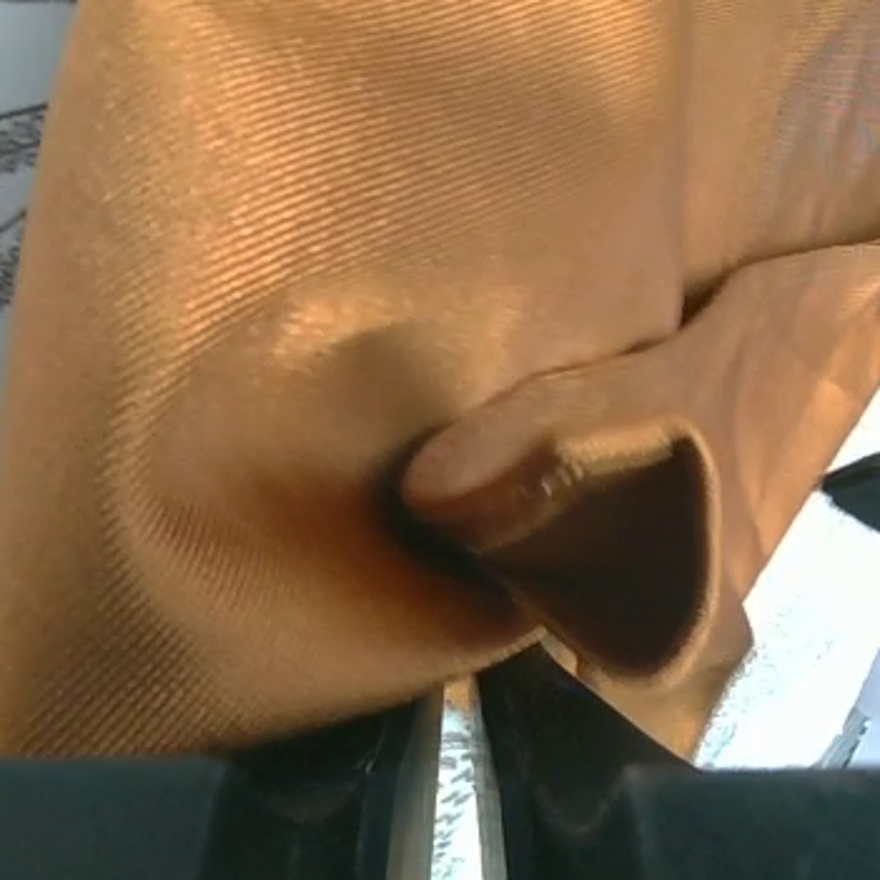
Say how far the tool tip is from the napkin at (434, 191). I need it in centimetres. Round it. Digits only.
7

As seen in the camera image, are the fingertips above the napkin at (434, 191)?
no

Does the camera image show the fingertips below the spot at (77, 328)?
yes

